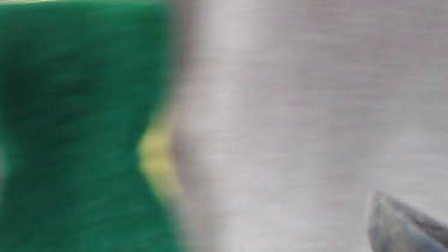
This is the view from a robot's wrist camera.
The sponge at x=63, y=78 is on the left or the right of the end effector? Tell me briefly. Looks like left.
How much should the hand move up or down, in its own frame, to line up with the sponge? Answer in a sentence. That's 23 mm up, gripper frame.
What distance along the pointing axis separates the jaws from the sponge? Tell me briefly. 30 mm in the pointing direction.
